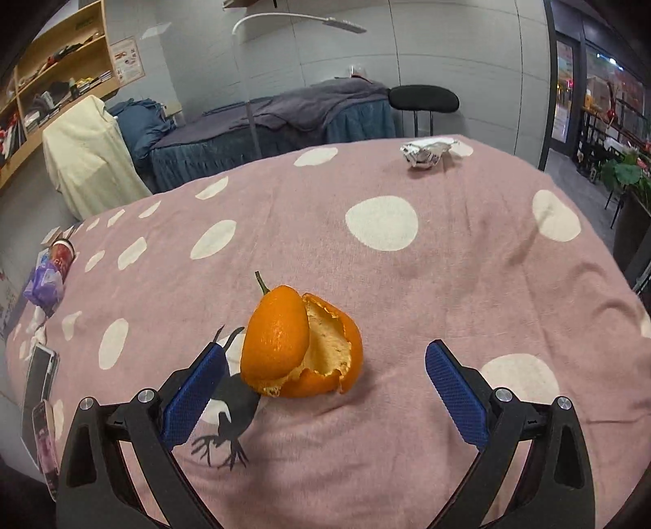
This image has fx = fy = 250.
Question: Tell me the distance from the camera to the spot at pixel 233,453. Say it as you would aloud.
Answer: four inches

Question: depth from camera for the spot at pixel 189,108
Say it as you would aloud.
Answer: seventy-three inches

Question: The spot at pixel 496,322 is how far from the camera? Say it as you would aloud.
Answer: seven inches

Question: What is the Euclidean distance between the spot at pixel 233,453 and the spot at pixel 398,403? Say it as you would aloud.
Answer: four inches

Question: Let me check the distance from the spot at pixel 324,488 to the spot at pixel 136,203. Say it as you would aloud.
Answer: twenty-nine inches

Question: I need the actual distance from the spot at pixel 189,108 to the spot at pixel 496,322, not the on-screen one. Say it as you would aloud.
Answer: one hundred thirteen inches

